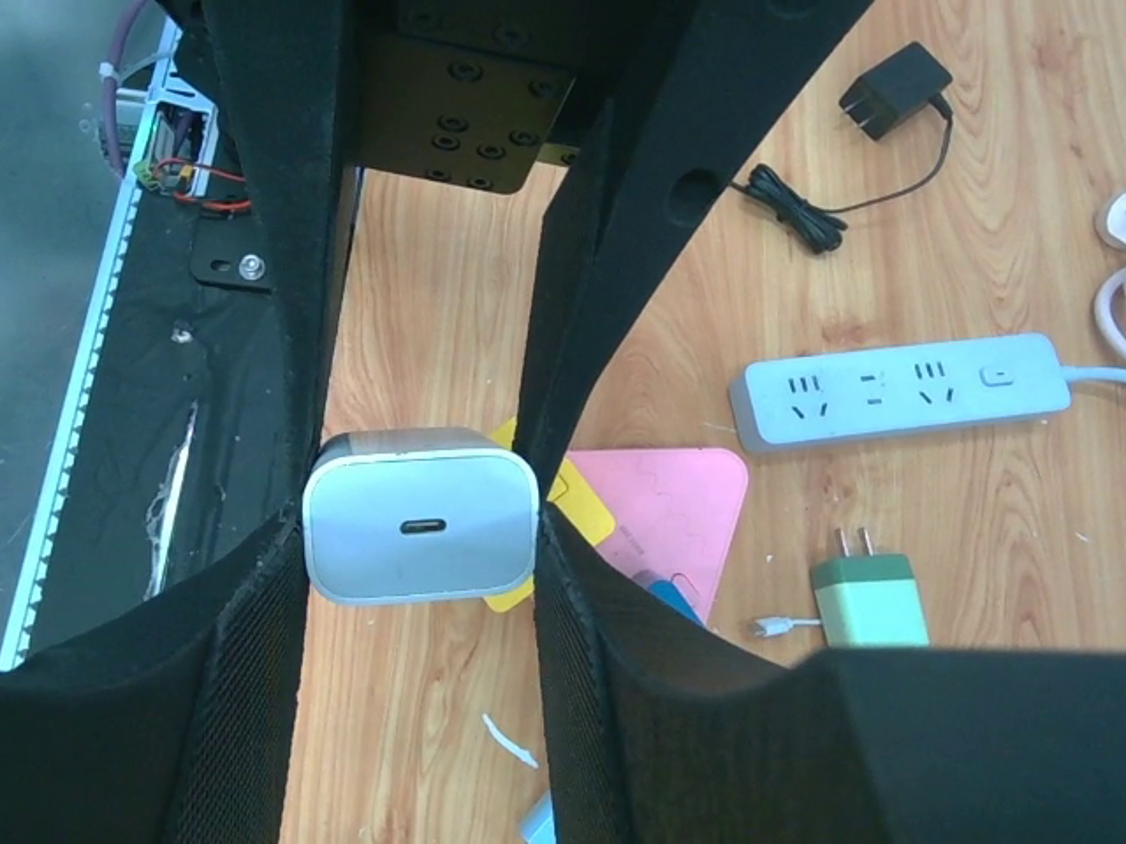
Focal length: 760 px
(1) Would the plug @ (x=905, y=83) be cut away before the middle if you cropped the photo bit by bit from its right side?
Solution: yes
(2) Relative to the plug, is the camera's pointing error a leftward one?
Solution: yes
